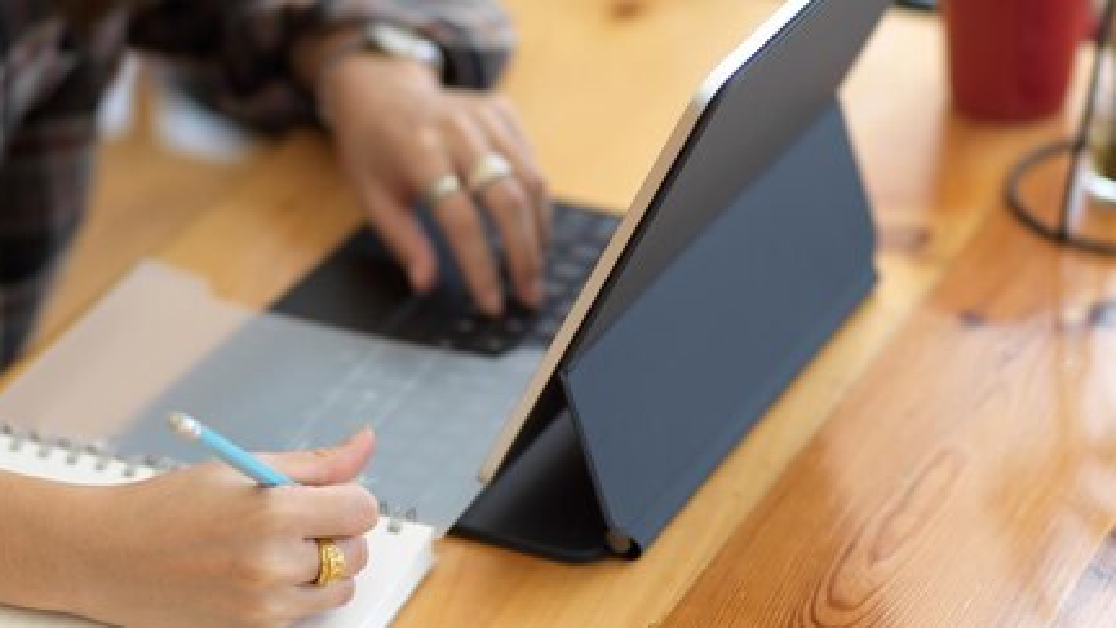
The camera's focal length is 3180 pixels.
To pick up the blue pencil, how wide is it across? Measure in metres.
0.006 m
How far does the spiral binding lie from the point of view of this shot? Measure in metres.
1.199 m
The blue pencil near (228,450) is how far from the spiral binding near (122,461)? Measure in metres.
0.118 m
